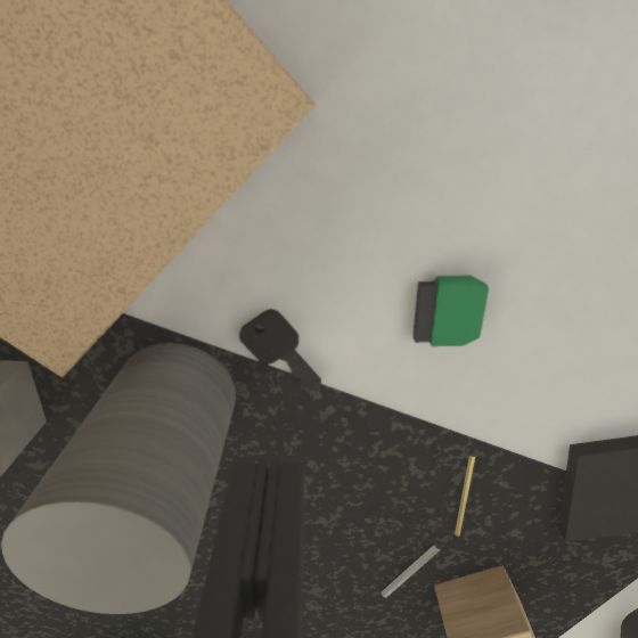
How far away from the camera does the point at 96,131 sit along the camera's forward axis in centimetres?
11.8

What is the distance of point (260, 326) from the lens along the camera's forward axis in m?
0.177

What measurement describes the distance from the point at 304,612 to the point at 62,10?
328mm

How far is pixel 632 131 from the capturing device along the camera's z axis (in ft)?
0.469

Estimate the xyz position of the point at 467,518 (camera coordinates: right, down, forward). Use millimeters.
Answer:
(84, 113, 235)

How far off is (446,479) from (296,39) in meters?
0.208

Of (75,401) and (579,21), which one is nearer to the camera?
(579,21)

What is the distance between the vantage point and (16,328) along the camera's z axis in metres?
0.147

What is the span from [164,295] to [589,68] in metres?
0.170

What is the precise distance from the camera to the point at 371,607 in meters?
0.276

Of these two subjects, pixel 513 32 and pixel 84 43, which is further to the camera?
pixel 513 32

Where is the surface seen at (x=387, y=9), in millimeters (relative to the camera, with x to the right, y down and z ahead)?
(21, -94, 126)

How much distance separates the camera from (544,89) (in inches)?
5.38

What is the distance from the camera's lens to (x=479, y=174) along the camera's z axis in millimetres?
149

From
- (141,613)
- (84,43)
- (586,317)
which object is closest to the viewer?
(84,43)

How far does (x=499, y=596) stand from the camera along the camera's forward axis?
0.242 m

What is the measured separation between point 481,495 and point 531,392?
0.070m
